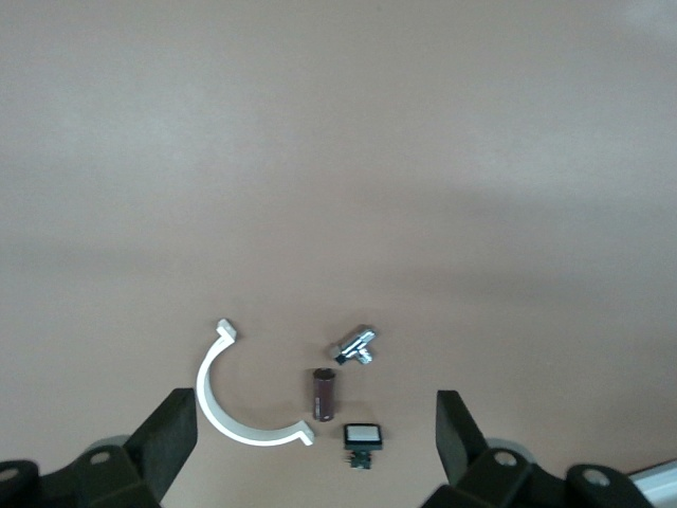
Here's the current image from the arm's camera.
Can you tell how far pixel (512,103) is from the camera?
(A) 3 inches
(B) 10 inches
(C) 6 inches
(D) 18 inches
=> (D)
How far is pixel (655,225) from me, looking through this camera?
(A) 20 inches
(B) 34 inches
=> (A)
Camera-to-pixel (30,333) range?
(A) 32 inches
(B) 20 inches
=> (B)
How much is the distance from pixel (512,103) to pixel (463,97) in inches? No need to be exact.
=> 2 inches
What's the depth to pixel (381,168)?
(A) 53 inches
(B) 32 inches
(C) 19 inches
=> (C)
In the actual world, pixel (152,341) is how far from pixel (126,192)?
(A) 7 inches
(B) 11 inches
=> (A)
